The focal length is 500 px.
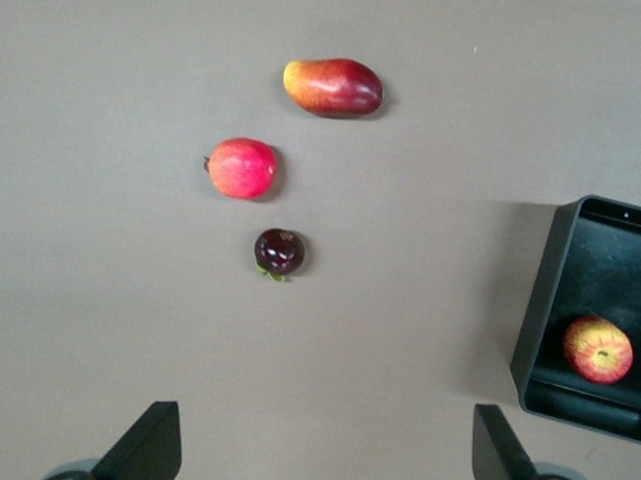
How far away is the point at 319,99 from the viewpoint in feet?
1.92

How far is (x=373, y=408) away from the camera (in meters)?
0.65

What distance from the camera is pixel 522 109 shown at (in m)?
0.59

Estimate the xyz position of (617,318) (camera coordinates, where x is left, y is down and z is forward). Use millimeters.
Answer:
(-368, 98, 588)

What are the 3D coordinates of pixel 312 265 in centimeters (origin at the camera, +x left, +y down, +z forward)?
(0.9, 3.3, 65.0)

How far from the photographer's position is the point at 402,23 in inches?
23.98

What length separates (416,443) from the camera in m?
0.64

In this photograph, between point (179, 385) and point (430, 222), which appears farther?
point (179, 385)

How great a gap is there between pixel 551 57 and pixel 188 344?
0.59 meters

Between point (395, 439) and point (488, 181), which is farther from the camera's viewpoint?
point (395, 439)

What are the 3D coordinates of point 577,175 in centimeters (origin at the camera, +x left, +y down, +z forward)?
(-31.4, -7.9, 58.5)

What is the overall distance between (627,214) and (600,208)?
0.093 ft

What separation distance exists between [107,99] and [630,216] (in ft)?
2.19

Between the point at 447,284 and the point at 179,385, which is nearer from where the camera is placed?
the point at 447,284

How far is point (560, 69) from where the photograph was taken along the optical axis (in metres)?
0.58

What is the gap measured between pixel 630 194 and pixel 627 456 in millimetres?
333

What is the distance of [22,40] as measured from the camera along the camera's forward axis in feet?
2.29

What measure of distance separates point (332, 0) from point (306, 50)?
6.9 cm

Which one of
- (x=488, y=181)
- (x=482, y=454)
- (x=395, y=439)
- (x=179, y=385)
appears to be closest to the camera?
(x=482, y=454)

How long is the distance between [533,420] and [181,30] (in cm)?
67.9

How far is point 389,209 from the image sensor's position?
0.63 meters

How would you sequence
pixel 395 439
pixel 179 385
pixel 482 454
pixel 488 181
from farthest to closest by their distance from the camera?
1. pixel 179 385
2. pixel 395 439
3. pixel 488 181
4. pixel 482 454

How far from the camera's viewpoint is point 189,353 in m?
0.69
